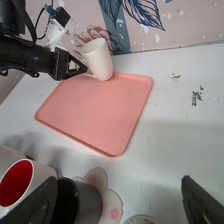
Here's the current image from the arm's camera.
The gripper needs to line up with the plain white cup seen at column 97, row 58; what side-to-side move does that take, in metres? 0.057 metres to the left.
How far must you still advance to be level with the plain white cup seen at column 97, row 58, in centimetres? 32.1 centimetres.
